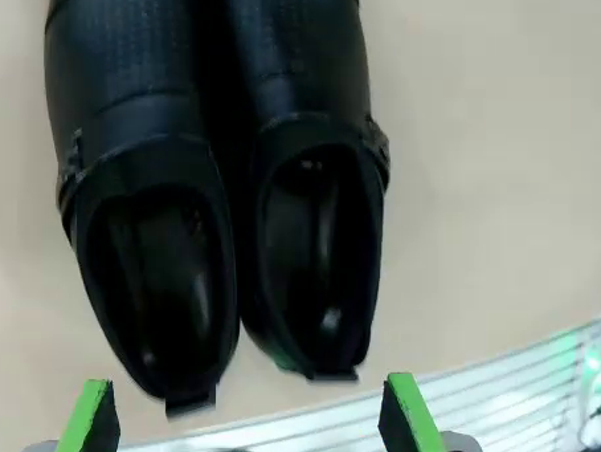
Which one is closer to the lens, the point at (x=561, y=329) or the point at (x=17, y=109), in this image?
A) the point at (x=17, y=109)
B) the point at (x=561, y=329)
A) the point at (x=17, y=109)
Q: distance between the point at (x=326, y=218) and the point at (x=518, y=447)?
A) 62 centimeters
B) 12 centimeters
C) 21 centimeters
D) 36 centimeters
A) 62 centimeters
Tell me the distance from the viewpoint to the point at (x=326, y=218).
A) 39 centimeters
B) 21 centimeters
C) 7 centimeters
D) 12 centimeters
B) 21 centimeters
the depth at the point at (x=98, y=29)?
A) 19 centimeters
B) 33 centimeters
A) 19 centimeters
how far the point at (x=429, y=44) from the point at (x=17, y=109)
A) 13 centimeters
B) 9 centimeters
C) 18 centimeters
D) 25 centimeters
D) 25 centimeters
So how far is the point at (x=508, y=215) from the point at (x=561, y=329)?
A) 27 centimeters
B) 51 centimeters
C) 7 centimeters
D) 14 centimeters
D) 14 centimeters
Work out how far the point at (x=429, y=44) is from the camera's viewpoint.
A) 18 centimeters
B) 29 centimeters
B) 29 centimeters
